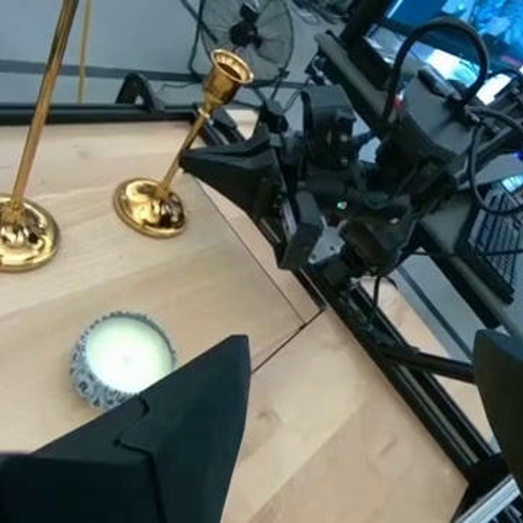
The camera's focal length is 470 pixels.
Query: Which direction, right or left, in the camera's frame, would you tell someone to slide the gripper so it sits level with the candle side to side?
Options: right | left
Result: left
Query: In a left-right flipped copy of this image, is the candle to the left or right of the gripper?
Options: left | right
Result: right
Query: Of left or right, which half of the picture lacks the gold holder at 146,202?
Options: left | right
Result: right
